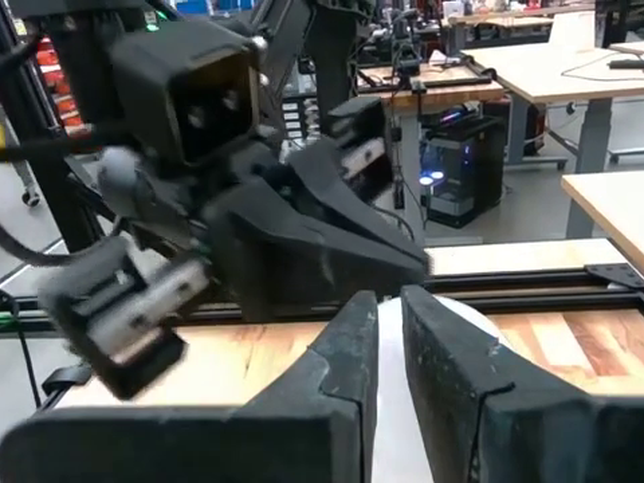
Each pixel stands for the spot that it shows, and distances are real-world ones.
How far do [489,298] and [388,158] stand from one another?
0.37 m

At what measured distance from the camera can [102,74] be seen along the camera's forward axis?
0.21 meters

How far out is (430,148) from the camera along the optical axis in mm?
2182

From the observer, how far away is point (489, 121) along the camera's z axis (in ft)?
7.27

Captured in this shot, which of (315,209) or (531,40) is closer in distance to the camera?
(315,209)

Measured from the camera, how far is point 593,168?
5.826 ft

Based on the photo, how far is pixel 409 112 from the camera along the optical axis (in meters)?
1.79

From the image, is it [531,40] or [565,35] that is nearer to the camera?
[565,35]

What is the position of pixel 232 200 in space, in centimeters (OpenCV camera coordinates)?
(-3.4, -1.6, 17.1)

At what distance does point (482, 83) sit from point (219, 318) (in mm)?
1612

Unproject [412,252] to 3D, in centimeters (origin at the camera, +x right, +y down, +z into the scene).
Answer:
(3.3, 0.4, 15.6)

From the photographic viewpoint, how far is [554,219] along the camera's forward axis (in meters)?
2.18

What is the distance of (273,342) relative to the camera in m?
0.57

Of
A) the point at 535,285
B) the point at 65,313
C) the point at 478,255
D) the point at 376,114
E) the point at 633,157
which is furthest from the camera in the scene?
the point at 633,157

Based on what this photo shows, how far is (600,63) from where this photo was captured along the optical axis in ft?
5.88

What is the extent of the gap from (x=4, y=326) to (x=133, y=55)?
0.65m

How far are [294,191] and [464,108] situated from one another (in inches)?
96.55
